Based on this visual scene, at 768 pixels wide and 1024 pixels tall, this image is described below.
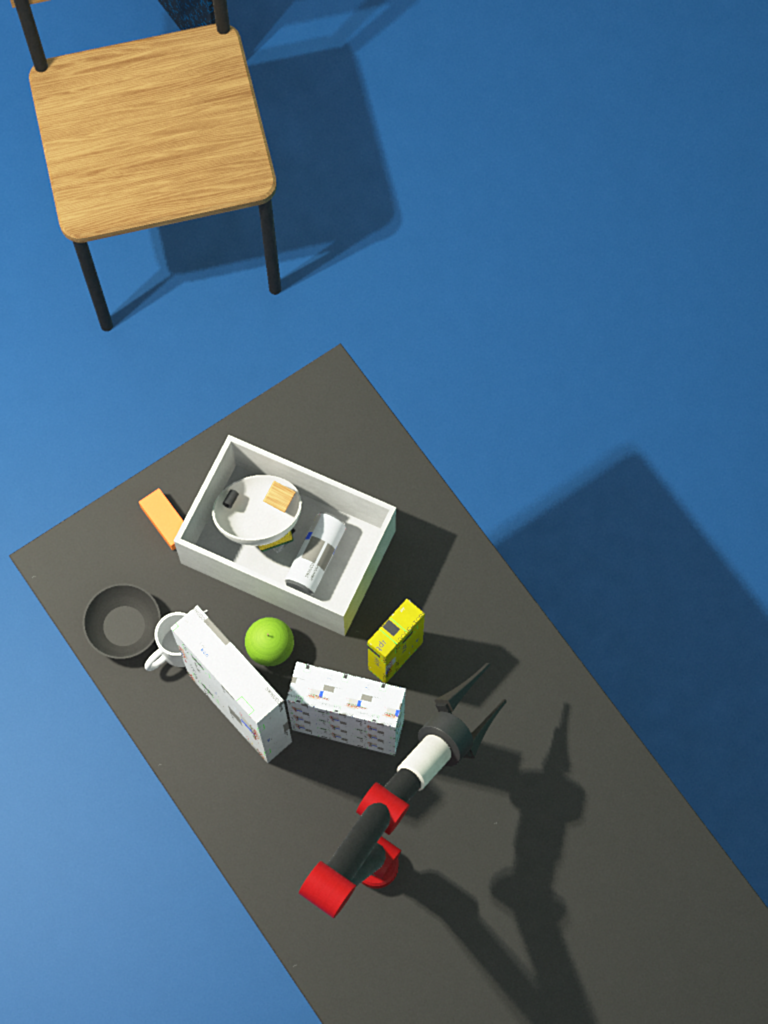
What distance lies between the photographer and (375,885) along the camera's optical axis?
3001 mm

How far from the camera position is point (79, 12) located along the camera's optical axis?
4.51m

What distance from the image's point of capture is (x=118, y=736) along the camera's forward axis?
3954 mm

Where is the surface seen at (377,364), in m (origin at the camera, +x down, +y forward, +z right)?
(-0.323, 4.223, -0.014)

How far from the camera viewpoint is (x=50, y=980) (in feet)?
12.45

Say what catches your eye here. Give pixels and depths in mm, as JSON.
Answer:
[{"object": "bowl", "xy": [121, 621], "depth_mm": 3168}]

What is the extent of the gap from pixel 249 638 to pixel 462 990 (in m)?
0.65

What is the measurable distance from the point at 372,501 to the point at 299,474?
13.2 centimetres

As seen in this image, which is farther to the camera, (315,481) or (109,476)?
(109,476)

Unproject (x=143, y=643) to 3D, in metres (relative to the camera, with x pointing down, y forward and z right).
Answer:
(0.214, 3.144, -0.392)

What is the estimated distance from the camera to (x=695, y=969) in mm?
2992

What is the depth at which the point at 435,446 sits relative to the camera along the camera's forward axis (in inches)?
163.83

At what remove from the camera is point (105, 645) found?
10.320 feet

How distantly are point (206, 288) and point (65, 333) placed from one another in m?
0.33

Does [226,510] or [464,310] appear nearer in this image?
[226,510]

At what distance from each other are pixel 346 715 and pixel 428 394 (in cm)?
141.4

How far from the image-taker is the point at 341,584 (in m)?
3.19

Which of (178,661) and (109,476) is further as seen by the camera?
(109,476)
